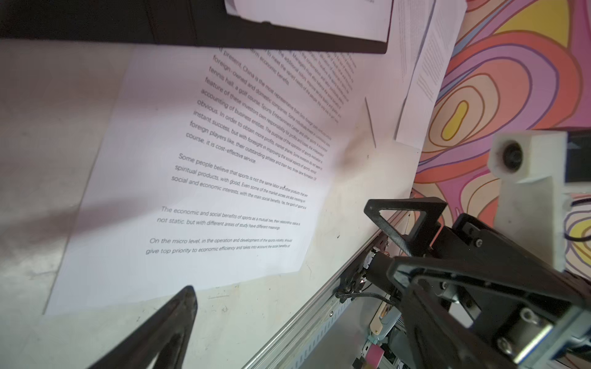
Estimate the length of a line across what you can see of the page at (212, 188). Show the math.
Real size: about 20.5 cm
Endpoints: (100, 150), (315, 224)
Apparent size = sqrt((315 - 100)^2 + (224 - 150)^2) = 227 px
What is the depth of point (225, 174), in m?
0.149
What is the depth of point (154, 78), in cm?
10.5
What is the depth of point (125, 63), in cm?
9.5
